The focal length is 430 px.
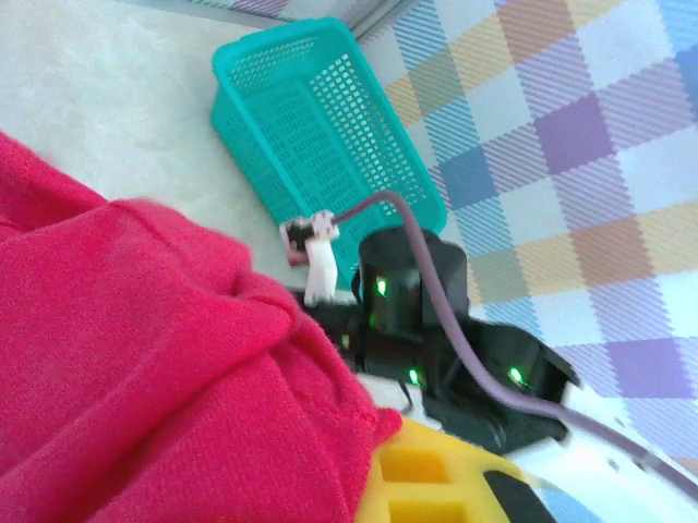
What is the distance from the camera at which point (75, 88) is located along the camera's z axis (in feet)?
1.497

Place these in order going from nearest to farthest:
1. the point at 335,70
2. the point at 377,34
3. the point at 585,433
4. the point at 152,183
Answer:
1. the point at 585,433
2. the point at 152,183
3. the point at 335,70
4. the point at 377,34

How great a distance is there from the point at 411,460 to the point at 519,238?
2.249 ft

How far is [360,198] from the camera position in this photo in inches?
28.12

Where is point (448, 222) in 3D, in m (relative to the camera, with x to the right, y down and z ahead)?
(0.192, -0.073, 0.777)

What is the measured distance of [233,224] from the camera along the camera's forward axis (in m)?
0.549

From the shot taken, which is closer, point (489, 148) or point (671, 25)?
point (671, 25)

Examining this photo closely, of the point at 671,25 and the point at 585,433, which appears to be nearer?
the point at 585,433

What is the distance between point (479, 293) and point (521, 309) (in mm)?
78

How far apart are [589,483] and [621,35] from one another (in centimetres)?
55.1

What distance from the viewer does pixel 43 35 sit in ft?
1.463

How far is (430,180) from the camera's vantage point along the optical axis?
0.680 meters

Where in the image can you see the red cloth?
(142,360)

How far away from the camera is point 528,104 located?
25.17 inches

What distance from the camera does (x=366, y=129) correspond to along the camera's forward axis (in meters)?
0.679

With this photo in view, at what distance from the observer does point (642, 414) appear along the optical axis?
625 millimetres

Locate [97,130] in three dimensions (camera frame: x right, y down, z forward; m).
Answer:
(-0.267, -0.145, 0.462)

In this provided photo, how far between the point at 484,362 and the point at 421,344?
43 millimetres
